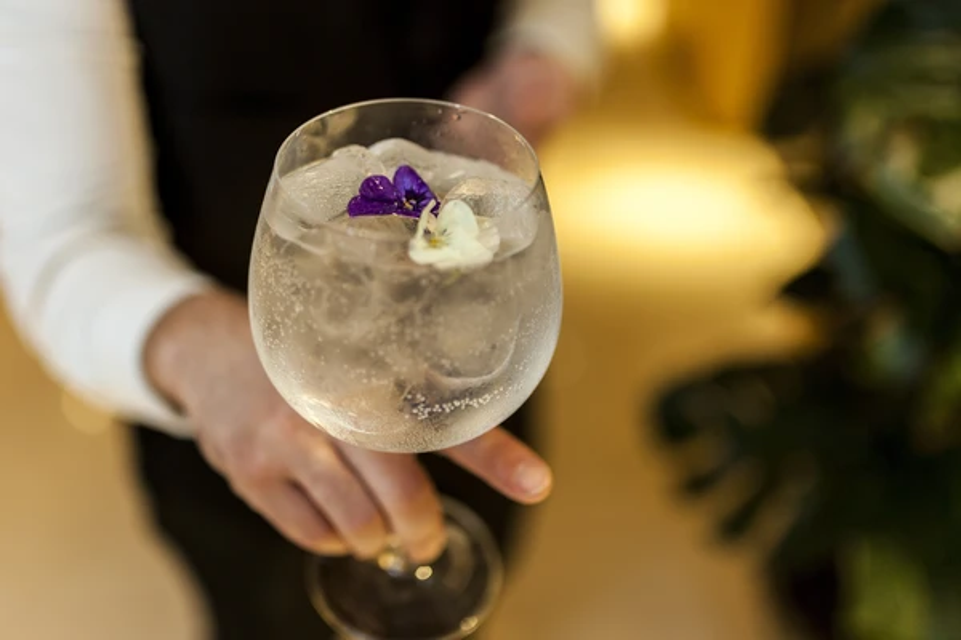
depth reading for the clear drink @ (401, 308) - 52.0 centimetres
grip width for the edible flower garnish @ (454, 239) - 2.9 centimetres
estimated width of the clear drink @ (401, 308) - 10.4 centimetres
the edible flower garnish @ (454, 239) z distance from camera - 52.2 centimetres
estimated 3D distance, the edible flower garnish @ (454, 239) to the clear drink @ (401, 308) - 2.8 centimetres
